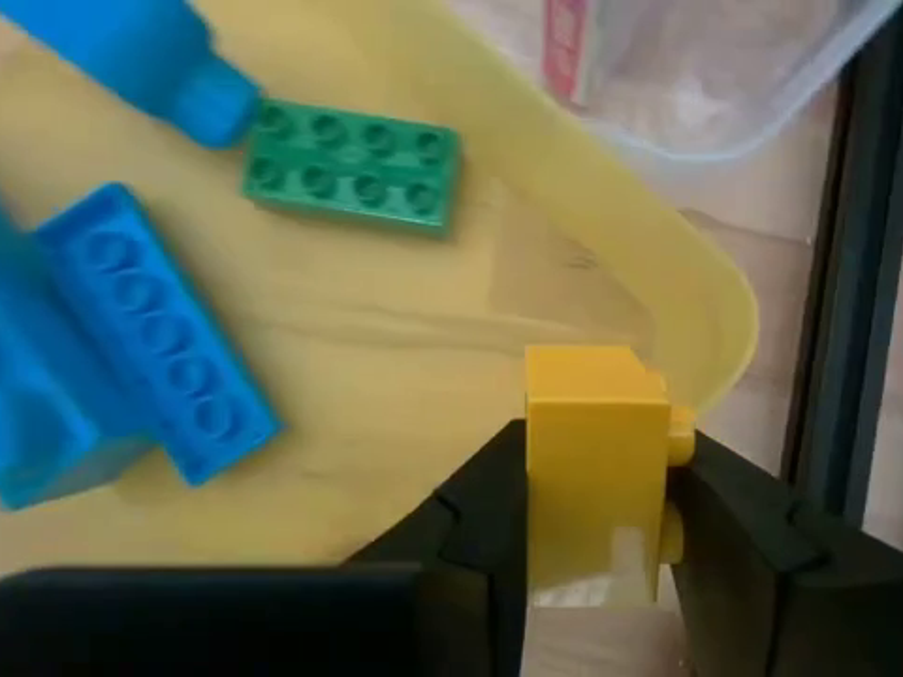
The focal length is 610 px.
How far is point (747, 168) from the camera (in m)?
0.214
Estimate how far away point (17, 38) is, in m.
0.211
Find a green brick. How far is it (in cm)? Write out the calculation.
Position in the image: (341, 166)
Edges: (248, 148), (454, 184)
Apparent span = √((454 − 248)² + (184 − 148)²) = 209 px
Actual span ≈ 6.4 cm
Depth = focal length × actual span ÷ apparent span = 610 × 6.4 ÷ 209 = 18.7 cm
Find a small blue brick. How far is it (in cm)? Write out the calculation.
Position in the image: (123, 284)
Edges: (74, 207), (238, 459)
Apparent span = √((238 − 74)² + (459 − 207)²) = 301 px
Actual span ≈ 9.6 cm
Depth = focal length × actual span ÷ apparent span = 610 × 9.6 ÷ 301 = 19.5 cm
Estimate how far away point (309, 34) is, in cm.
21.3
